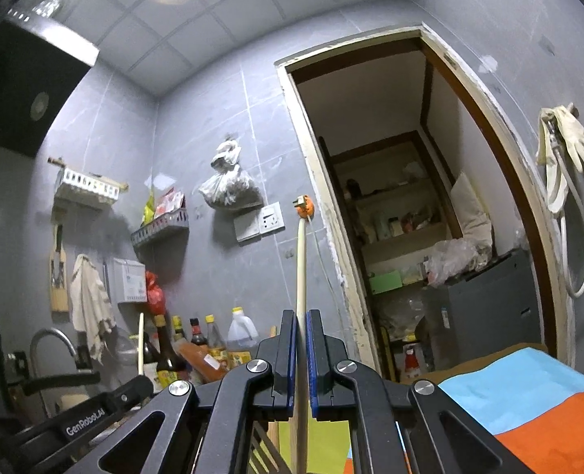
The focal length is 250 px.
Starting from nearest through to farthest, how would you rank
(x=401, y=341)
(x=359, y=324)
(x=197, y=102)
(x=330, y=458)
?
(x=330, y=458) → (x=359, y=324) → (x=197, y=102) → (x=401, y=341)

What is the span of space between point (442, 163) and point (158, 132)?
1937mm

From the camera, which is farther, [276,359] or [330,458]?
[330,458]

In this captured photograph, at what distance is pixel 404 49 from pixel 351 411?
1375 millimetres

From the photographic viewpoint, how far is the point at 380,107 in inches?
67.50

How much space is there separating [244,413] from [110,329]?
845mm

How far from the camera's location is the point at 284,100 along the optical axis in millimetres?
887

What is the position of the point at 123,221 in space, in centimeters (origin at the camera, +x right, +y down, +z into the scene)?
(-69.8, -7.5, 87.2)

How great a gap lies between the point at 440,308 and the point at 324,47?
132.4 cm

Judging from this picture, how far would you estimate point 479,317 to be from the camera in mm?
802

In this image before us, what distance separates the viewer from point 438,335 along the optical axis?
1.076 m

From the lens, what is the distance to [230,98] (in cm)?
99.2

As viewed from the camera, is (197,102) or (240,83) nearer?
(240,83)

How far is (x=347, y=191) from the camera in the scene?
2.053m

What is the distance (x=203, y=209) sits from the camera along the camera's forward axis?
0.910m

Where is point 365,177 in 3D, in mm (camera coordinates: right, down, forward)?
(630, -517, 2060)

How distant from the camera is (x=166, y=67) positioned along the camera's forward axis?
1064 millimetres

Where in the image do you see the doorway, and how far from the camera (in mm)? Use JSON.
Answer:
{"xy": [422, 208], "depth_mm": 1850}
